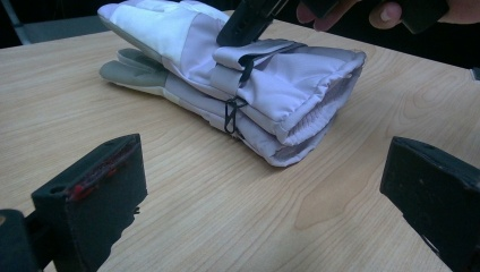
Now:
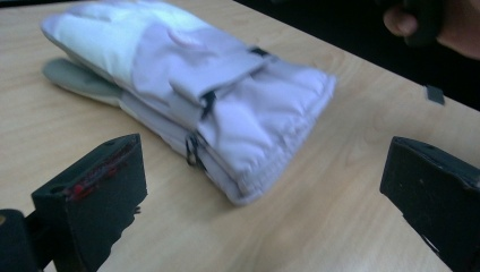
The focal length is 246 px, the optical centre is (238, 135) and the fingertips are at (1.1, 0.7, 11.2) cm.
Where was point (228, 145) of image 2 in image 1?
[266, 98]
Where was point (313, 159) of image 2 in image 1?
[350, 132]
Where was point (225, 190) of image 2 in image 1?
[263, 152]
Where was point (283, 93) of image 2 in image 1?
[315, 61]
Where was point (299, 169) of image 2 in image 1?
[336, 141]
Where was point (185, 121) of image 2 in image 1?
[224, 89]
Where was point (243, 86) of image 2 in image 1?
[278, 59]
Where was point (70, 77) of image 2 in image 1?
[122, 73]
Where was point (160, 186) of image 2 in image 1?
[200, 155]
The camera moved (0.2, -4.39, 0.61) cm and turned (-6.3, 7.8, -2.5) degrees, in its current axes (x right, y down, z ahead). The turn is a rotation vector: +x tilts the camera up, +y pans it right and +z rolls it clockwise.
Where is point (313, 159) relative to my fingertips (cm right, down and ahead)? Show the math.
In image 1: (350, 132)
Lens distortion: small
With the camera's turn undone = (350, 132) rotated by (6.3, -7.8, 2.5) degrees = (313, 110)
Disparity in y = 110 - 159 = -49 px
Pixels from centre = 110 - 135 = -25 px
Depth = (focal length * move down - pixels from centre * move ahead) / disparity = (246 * (-4.39) - (-25) * 0.61) / (-49) = (-1079.94 - (-15.25)) / (-49) = -1064.69 / (-49) = 21.7 cm
Right of the camera = (x - centre x) * depth / focal length = (313 - 238) * 21.7 / 246 = 6.6 cm
Down from the camera = (y - centre y) * depth / focal length = (159 - 135) * 21.7 / 246 = 2.1 cm
From the fingertips = (right, down, depth) - fingertips = (6.6, 2.1, 21.7) - (1.1, 0.7, 11.2) = (5.5, 1.4, 10.5) cm
Between the fingers? no
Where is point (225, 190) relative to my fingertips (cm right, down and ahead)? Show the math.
In image 1: (263, 152)
Lens distortion: small
With the camera's turn undone = (263, 152) rotated by (6.3, -7.8, 2.5) degrees = (229, 125)
Disparity in y = 125 - 190 = -65 px
Pixels from centre = 125 - 135 = -10 px
Depth = (focal length * move down - pixels from centre * move ahead) / disparity = (246 * (-4.39) - (-10) * 0.61) / (-65) = (-1079.94 - (-6.1)) / (-65) = -1073.84 / (-65) = 16.5 cm
Right of the camera = (x - centre x) * depth / focal length = (225 - 238) * 16.5 / 246 = -0.9 cm
Down from the camera = (y - centre y) * depth / focal length = (190 - 135) * 16.5 / 246 = 3.7 cm
From the fingertips = (right, down, depth) - fingertips = (-0.9, 3.7, 16.5) - (1.1, 0.7, 11.2) = (-2.0, 3.0, 5.3) cm
Between the fingers? no
